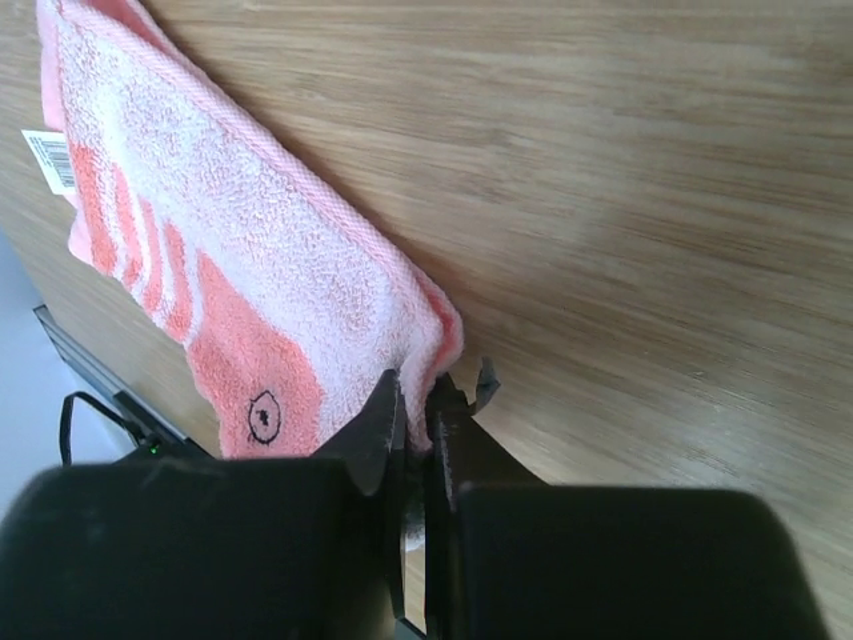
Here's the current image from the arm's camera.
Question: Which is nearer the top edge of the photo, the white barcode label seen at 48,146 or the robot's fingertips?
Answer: The white barcode label seen at 48,146

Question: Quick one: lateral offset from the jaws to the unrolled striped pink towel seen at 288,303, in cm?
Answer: Left 4.2 centimetres

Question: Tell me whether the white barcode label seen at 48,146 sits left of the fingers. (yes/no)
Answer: Yes

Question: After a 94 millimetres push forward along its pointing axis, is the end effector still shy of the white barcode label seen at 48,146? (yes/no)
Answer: Yes

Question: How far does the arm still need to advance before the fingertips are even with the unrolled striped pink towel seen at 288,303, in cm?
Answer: 2.9 centimetres

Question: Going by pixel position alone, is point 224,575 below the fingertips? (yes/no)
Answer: Yes

